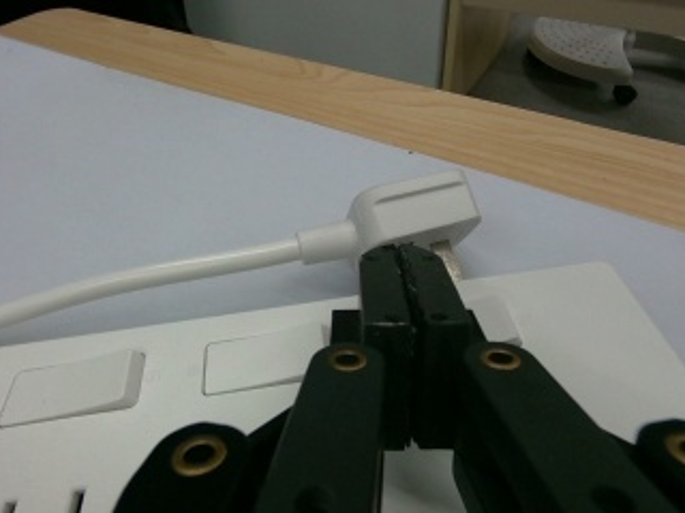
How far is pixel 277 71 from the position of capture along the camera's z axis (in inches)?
12.40

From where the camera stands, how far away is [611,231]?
0.164m

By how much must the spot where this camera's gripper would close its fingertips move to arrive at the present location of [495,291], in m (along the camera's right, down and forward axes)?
(0.027, 0.003, 0.005)

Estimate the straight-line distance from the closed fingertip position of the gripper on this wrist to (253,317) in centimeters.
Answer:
3.6

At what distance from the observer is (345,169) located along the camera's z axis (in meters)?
0.199

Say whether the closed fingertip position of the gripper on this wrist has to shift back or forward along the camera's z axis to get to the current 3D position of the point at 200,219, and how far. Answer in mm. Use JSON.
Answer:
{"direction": "forward", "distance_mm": 70}

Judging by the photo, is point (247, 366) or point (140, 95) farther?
point (140, 95)

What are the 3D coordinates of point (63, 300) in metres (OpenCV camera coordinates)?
(-0.079, 0.012, 0.133)

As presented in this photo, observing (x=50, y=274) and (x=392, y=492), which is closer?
(x=392, y=492)

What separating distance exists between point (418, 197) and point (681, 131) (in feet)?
5.089

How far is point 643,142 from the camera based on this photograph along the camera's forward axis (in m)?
0.238

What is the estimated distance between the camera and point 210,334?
114mm

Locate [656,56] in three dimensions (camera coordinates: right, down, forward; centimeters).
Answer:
(112.1, -71.6, 161.6)

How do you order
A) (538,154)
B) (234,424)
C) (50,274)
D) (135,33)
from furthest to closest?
(135,33)
(538,154)
(50,274)
(234,424)

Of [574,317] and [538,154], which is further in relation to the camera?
[538,154]

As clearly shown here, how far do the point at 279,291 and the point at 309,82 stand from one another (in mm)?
191

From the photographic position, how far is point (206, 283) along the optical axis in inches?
6.33

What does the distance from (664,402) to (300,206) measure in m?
0.132

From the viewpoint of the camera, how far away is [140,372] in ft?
0.351

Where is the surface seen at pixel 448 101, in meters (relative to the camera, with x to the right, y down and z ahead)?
(0.064, -0.093, 0.276)

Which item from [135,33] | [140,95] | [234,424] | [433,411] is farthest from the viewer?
[135,33]

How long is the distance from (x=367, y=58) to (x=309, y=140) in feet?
4.170

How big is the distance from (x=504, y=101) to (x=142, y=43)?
4.379ft

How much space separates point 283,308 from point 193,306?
0.050m

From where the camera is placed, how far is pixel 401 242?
0.133 m

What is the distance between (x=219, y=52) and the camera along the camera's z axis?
0.342 meters

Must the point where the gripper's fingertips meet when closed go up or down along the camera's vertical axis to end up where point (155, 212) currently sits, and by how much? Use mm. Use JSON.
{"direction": "up", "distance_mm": 24}
